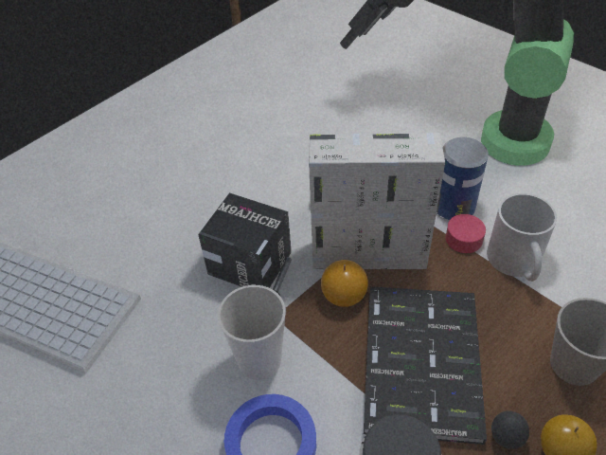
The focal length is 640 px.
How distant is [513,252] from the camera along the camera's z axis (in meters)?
0.893

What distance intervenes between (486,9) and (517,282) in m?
2.036

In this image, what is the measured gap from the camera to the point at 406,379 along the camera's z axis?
2.654ft

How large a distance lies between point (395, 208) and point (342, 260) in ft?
0.357

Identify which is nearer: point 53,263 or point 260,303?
point 260,303

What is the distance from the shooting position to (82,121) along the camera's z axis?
1203 mm

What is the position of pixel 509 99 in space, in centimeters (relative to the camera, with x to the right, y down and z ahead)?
(33.3, -20.6, 103.3)

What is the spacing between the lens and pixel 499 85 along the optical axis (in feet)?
4.031

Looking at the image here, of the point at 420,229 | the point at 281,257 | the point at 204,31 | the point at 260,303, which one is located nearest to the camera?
the point at 260,303

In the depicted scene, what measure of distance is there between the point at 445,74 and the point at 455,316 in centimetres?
57.8

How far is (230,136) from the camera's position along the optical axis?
116.0 centimetres

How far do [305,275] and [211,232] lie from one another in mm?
156

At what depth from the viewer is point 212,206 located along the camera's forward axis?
3.429 ft

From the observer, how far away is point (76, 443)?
787mm

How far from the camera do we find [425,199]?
83.3cm

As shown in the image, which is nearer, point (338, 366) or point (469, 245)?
point (338, 366)

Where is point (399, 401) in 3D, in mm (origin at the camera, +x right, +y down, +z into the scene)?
(118, 214, 790)

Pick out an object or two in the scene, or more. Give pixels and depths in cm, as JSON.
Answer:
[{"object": "can", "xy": [461, 176], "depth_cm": 92.7}, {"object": "box", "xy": [374, 198], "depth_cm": 83.4}, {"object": "cylinder", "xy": [465, 233], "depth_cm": 95.0}, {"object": "book", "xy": [425, 362], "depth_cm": 82.4}]
